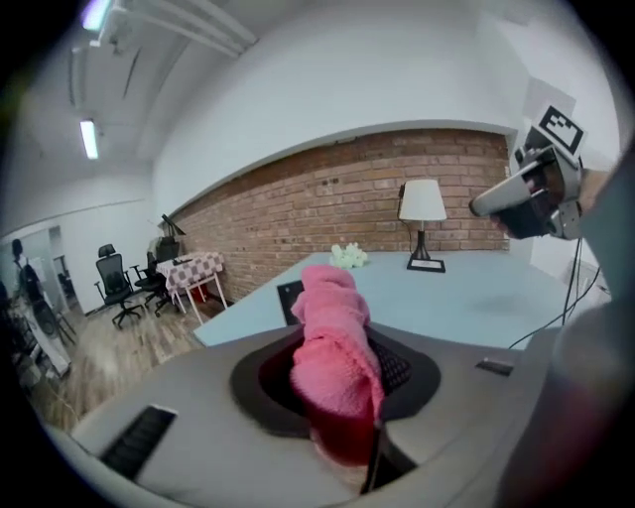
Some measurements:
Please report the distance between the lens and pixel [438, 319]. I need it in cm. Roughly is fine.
28 centimeters.

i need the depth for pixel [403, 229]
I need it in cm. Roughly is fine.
77 centimeters.

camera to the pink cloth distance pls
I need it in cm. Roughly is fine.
7 centimeters.

